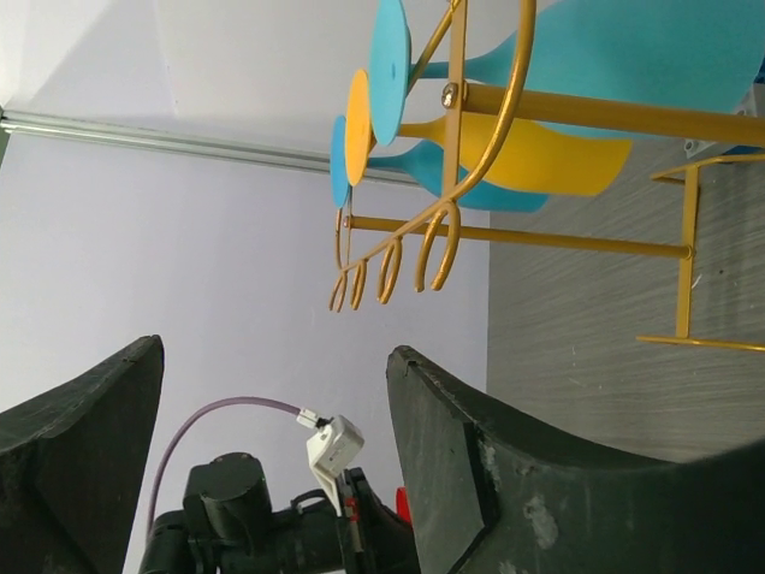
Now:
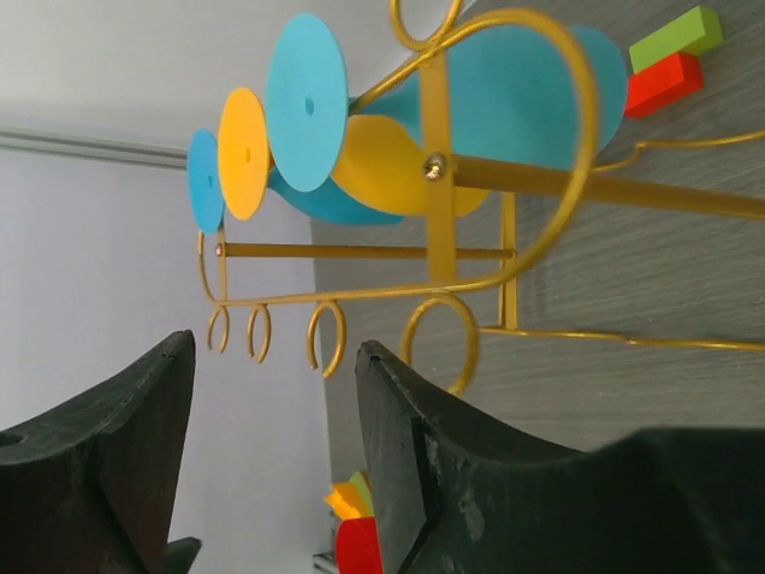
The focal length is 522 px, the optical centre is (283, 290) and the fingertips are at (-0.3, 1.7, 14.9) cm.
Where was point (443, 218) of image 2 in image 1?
[451, 139]
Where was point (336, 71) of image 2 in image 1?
[405, 34]
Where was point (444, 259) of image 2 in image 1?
[450, 172]
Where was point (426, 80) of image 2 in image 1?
[455, 24]
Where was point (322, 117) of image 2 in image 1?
[398, 78]
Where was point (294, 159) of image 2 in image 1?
[381, 121]
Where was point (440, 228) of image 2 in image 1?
[449, 147]
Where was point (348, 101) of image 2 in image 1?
[410, 59]
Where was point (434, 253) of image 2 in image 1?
[445, 169]
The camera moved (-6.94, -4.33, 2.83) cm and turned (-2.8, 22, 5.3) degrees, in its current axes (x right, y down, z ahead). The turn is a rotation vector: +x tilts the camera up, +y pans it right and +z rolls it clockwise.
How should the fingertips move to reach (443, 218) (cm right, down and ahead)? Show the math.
Match in image 1: (451, 139)
Lens distortion: small
Corrected for the turn = (451, 139) rotated by (2.8, -22, -5.3) degrees = (231, 112)
Shift in x = 231 − 443 = -212 px
Pixels from centre = 231 − 283 = -52 px
Depth = (focal length × move right − pixels from centre × move ahead) ÷ shift = (522 × (-6.94) − (-52) × 2.83) ÷ (-212) = (-3622.68 − (-147.16)) ÷ (-212) = -3475.52 ÷ (-212) = 16.4 cm
Right of the camera = (x − centre x) × depth ÷ focal length = (443 − 283) × 16.4 ÷ 522 = 5.0 cm
Down from the camera = (y − centre y) × depth ÷ focal length = (218 − 290) × 16.4 ÷ 522 = -2.3 cm
From the fingertips = (right, down, depth) − fingertips = (5.0, -2.3, 16.4) − (-0.3, 1.7, 14.9) = (5.3, -4.0, 1.5) cm
Between the fingers? no
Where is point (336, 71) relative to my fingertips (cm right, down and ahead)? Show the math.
Match in image 1: (405, 34)
Lens distortion: small
Corrected for the turn = (405, 34) rotated by (2.8, -22, -5.3) degrees = (177, 2)
Shift in x = 177 − 336 = -159 px
Pixels from centre = 177 − 283 = -106 px
Depth = (focal length × move right − pixels from centre × move ahead) ÷ shift = (522 × (-6.94) − (-106) × 2.83) ÷ (-159) = (-3622.68 − (-299.98)) ÷ (-159) = -3322.7 ÷ (-159) = 20.9 cm
Right of the camera = (x − centre x) × depth ÷ focal length = (336 − 283) × 20.9 ÷ 522 = 2.1 cm
Down from the camera = (y − centre y) × depth ÷ focal length = (71 − 290) × 20.9 ÷ 522 = -8.8 cm
From the fingertips = (right, down, depth) − fingertips = (2.1, -8.8, 20.9) − (-0.3, 1.7, 14.9) = (2.4, -10.5, 6.0) cm
Between the fingers? no
